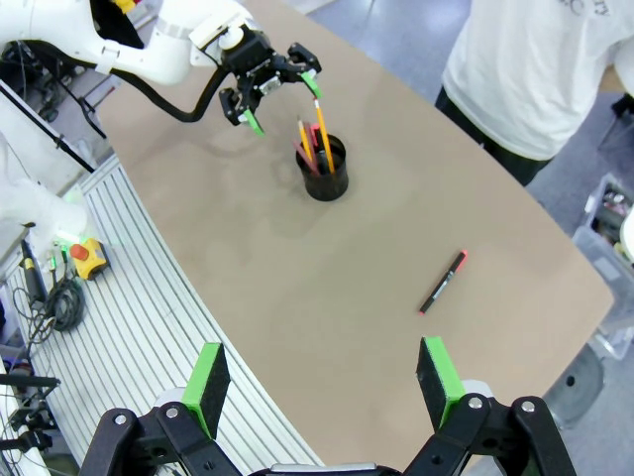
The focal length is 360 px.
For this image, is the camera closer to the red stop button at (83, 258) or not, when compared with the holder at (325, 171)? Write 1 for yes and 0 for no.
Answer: 0
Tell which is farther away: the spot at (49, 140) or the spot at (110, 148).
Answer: The spot at (110, 148)
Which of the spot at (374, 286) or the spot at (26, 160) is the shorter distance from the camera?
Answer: The spot at (374, 286)
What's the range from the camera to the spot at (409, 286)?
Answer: Approx. 59.0 cm
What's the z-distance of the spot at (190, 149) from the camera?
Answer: Approx. 73.0 cm
